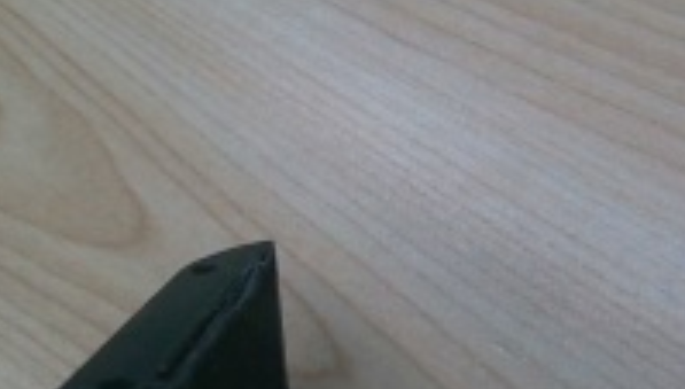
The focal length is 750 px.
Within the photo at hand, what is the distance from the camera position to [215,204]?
12.6cm

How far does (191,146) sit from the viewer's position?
0.439 feet

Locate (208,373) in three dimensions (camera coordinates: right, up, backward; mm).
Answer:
(-12, -16, -70)

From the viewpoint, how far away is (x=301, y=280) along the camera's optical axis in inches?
4.57

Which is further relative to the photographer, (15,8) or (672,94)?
(15,8)

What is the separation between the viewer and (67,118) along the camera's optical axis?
0.141 metres

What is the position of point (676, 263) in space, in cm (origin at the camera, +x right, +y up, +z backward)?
(5.1, -1.0, -10.7)

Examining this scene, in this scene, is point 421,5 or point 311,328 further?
point 421,5

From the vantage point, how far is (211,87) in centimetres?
14.0

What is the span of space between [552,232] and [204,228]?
0.055m

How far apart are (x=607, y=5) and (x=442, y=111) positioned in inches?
1.57

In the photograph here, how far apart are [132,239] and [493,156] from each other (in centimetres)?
5.9

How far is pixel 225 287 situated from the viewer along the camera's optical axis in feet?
0.262

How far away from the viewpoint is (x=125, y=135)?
137 mm

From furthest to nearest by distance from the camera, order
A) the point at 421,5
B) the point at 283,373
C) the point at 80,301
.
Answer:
the point at 421,5
the point at 80,301
the point at 283,373

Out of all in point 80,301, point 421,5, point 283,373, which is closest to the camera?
point 283,373

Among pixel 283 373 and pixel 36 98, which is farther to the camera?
pixel 36 98

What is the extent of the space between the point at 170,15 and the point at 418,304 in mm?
78

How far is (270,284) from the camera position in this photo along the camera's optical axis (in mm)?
86

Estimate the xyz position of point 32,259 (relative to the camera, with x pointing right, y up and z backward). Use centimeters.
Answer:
(-4.7, -1.0, -12.6)

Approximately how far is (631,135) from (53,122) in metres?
0.099

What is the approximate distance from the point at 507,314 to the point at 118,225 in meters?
0.063

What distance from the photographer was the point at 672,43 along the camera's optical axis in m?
0.130
